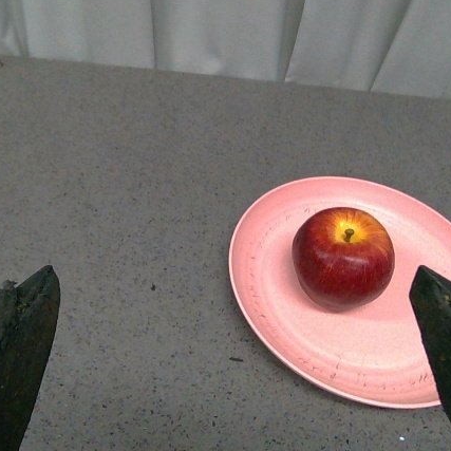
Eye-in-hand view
> I'd like to know the width of the apple. A rough figure will do.
8 cm
> Please tell me the depth of the plate as seen from the camera. A rough figure will do.
36 cm
> What is the depth value of the apple? A rough figure will do.
31 cm
